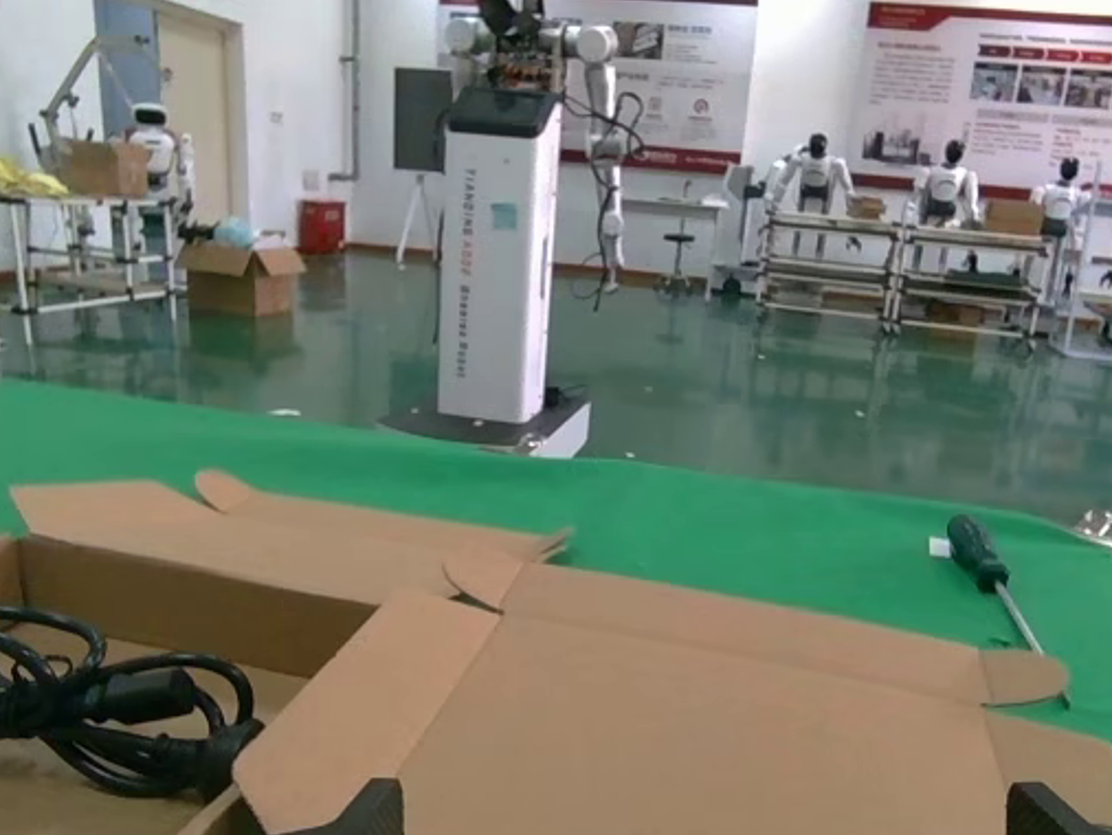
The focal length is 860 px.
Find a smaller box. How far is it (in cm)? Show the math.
Position in the image: (1009, 218)
Edge pixels: (985, 214), (1042, 220)
Size in pixels = sqrt((1042 - 985)^2 + (220 - 214)^2) = 57 px
Real size ≈ 38.9 cm
Distance = focal length * real size / size in pixels = 860 * 38.9 / 57 = 586.9 cm
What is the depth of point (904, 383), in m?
4.74
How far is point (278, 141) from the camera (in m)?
6.46
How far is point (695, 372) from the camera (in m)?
4.61
